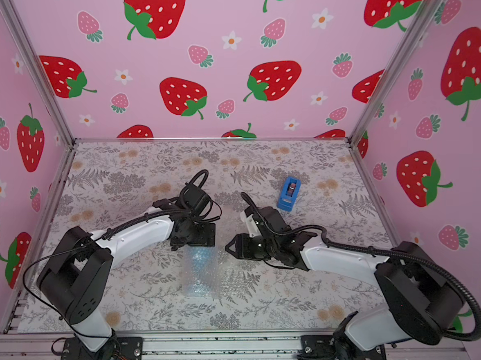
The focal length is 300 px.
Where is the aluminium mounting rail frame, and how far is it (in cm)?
(15, 355), 76.3 cm
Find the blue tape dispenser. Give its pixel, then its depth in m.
(289, 193), 1.028 m
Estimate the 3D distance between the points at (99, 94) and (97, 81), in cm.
5.1
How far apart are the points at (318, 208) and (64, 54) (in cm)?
100.6
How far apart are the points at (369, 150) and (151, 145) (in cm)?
87.9
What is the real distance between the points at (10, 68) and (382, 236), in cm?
128.1
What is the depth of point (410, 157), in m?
0.945
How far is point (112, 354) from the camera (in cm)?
68.4
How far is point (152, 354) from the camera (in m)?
0.764
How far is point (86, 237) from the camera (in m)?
0.488
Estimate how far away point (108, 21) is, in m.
0.911
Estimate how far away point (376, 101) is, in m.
1.104
